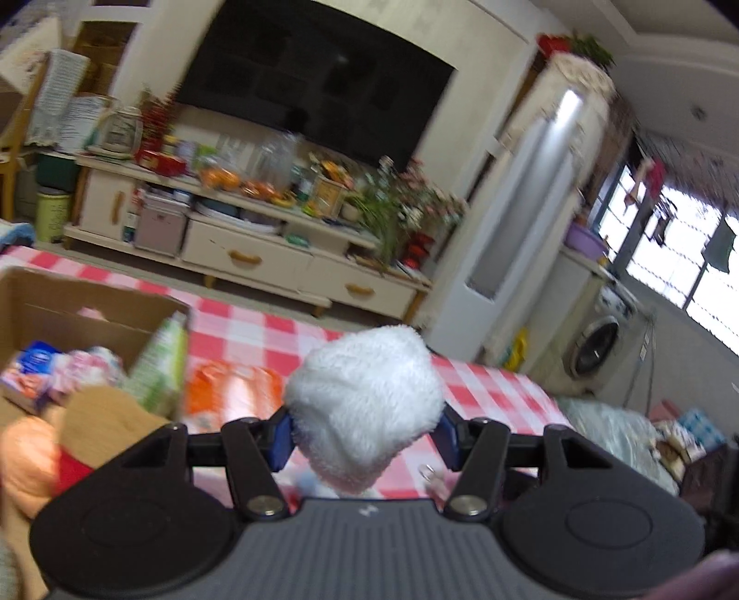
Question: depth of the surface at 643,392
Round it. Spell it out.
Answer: One hundred ninety-three centimetres

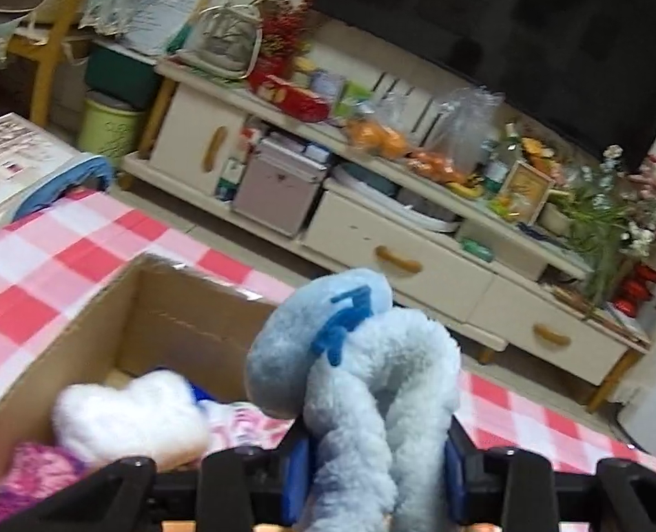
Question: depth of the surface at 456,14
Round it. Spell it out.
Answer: One hundred thirty-eight centimetres

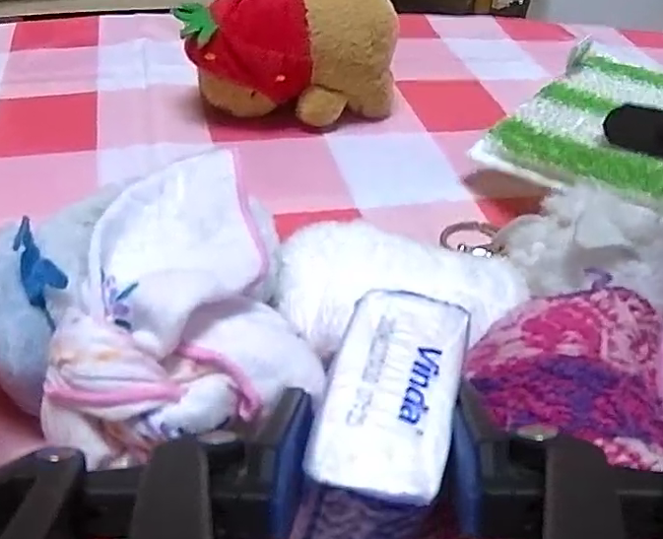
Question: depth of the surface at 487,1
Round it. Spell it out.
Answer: One hundred forty-four centimetres

